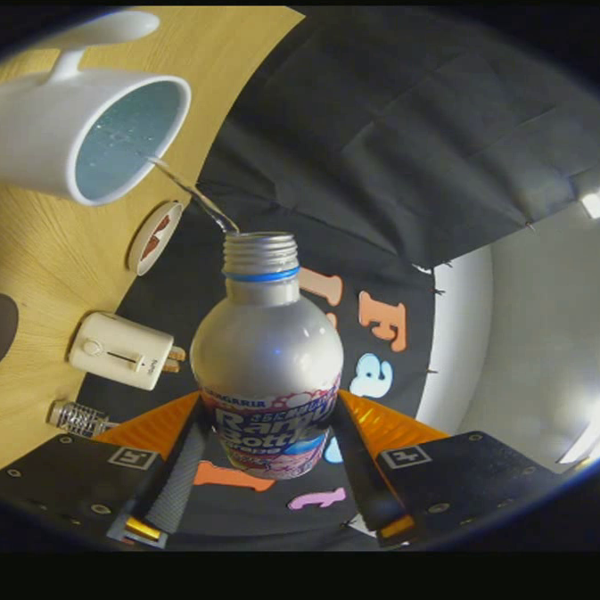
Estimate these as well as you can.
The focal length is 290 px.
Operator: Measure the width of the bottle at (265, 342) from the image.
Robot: 0.062m wide.
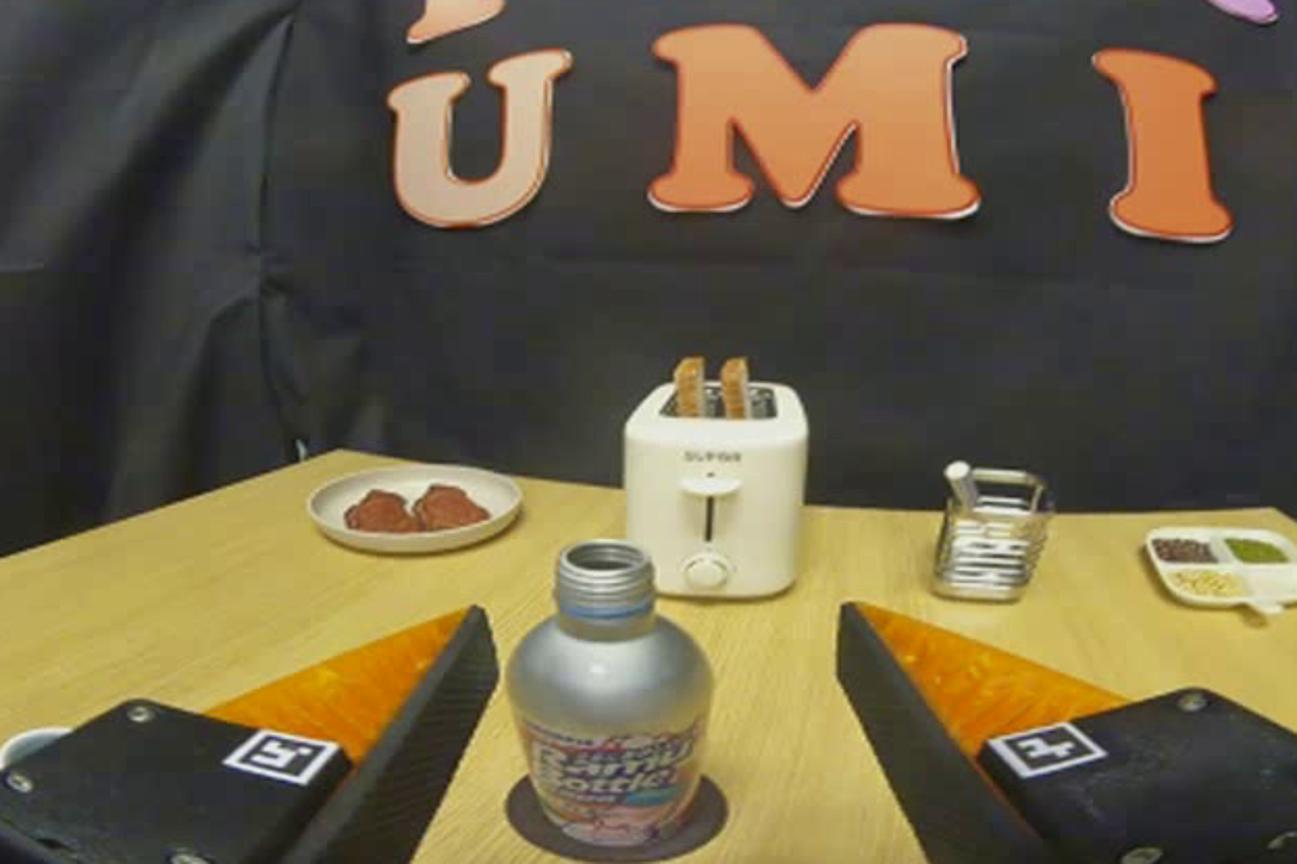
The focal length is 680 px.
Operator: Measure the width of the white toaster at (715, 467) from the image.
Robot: 0.131m wide.
